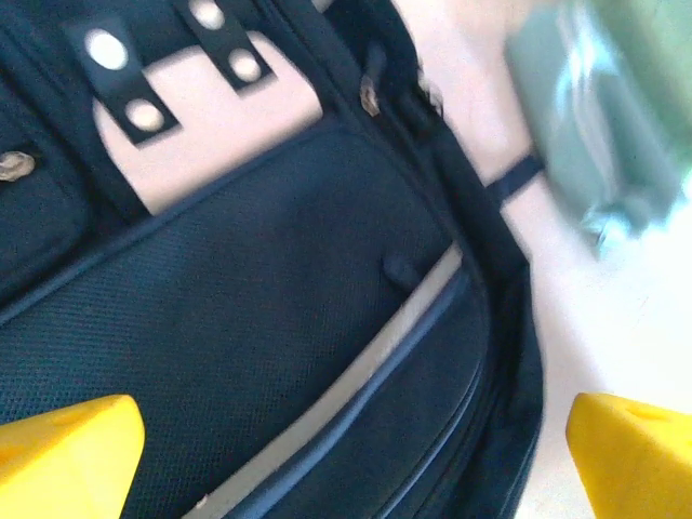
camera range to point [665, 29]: 38.9 centimeters
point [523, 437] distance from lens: 21.3 centimeters
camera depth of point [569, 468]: 32.1 centimeters
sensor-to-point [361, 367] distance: 19.1 centimeters
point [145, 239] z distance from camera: 18.2 centimeters
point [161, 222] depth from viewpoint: 18.5 centimeters
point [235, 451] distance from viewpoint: 17.2 centimeters
